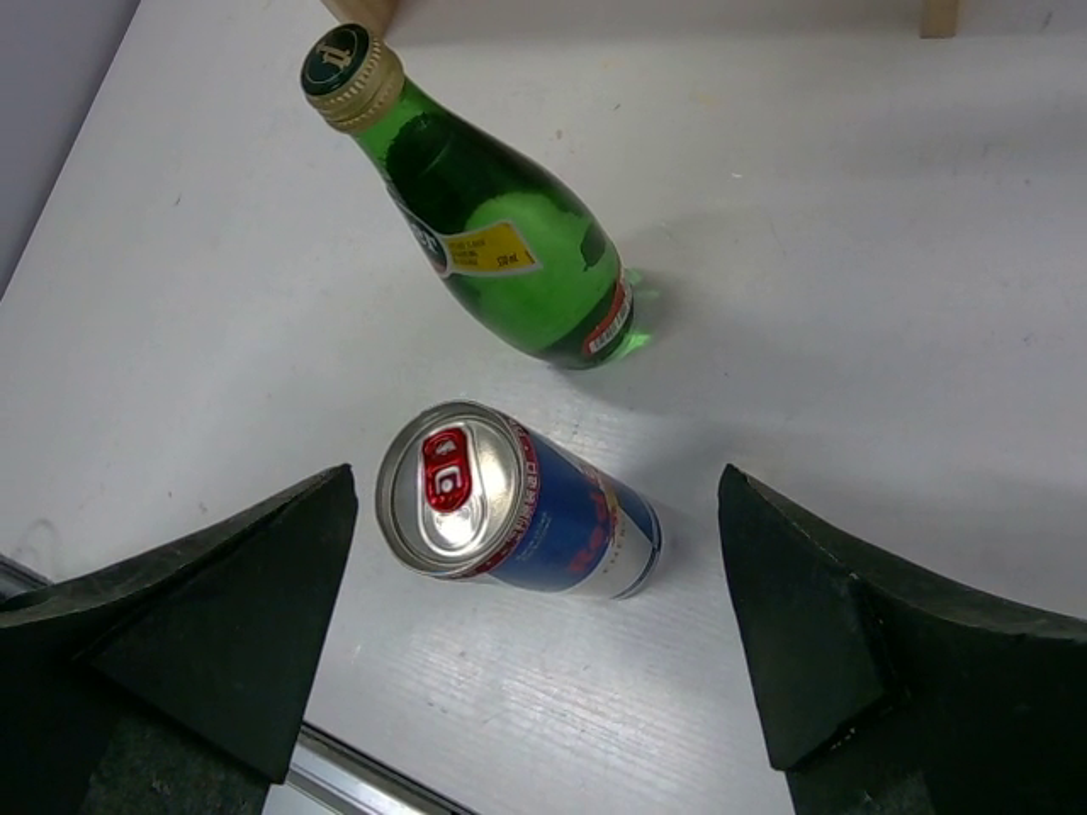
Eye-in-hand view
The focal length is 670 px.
- Can you tell how far the silver-topped can is from the camera, in inches? Number only.
= 7.3
- Is the Perrier bottle small enough across to fit a 3.2 inches opening? Answer yes or no.
= yes
- For this image, determine the depth of the Perrier bottle. [inches] Number only.
= 9.7
